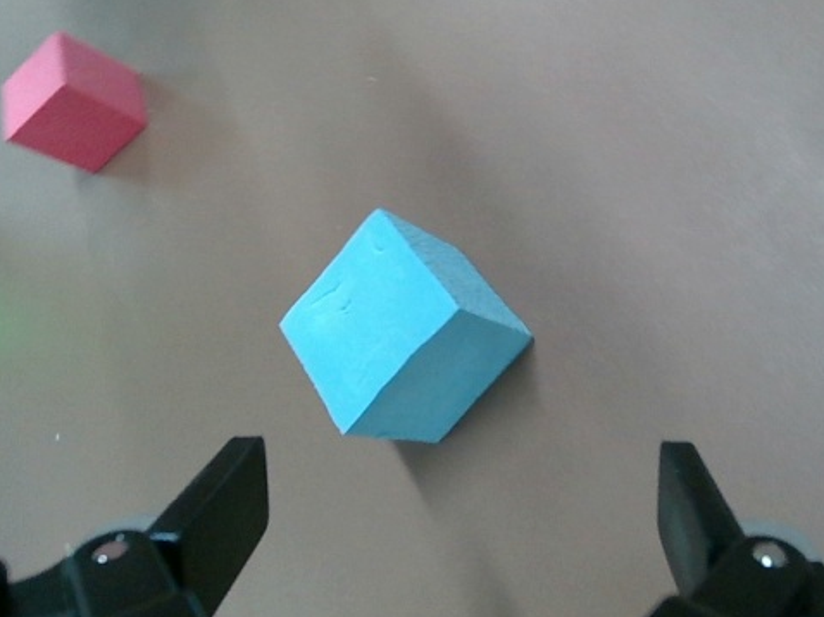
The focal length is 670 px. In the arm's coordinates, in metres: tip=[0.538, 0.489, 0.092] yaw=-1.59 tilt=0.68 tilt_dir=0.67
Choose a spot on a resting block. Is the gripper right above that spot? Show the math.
Resting block: pixel (399, 335)
Going straight down, the gripper lands at: (606, 464)
Gap right in the picture: about -0.052 m
Gap up in the picture: about 0.043 m
Picture right, in the arm's axes = (cos(yaw), sin(yaw)) = (cos(-1.59), sin(-1.59)) = (-0.019, -1.000)
Picture up, in the arm's axes = (-sin(yaw), cos(yaw)) = (1.000, -0.019)
Move = gap right * picture right + gap up * picture up = -0.052 * (-0.019, -1.000) + 0.043 * (1.000, -0.019) = (0.044, 0.051) m
Target = tip + move = (0.538, 0.489) + (0.044, 0.051) = (0.582, 0.540) m
Length of the move = sqrt(0.044^2 + 0.051^2) = 0.067 m
Lined up (within 0.02 m)? 0.067 >= 0.02, so no
